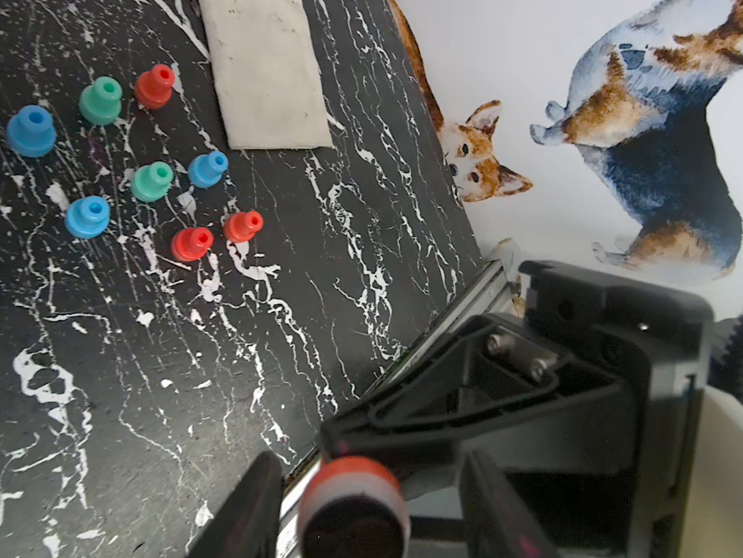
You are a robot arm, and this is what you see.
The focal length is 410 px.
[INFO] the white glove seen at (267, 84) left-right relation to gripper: left
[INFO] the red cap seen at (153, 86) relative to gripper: 18 cm to the left; 4 cm up; 28 cm forward
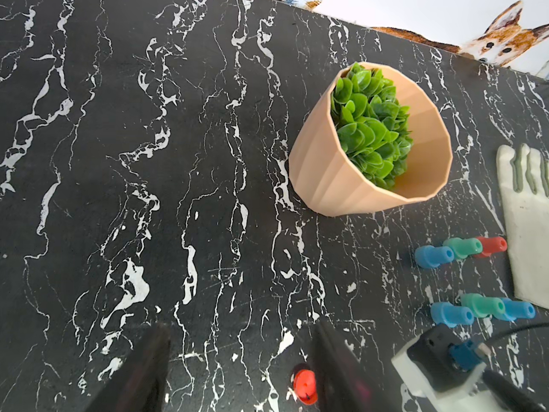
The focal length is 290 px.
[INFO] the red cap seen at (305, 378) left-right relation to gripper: right
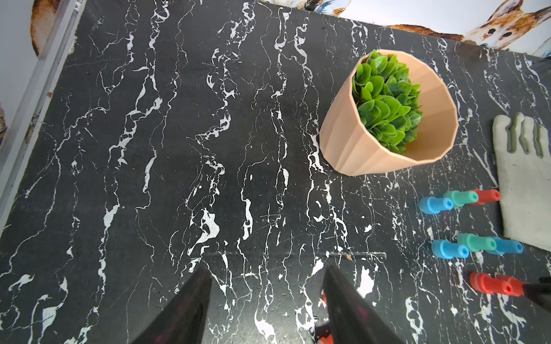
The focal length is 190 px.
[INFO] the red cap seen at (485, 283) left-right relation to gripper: right
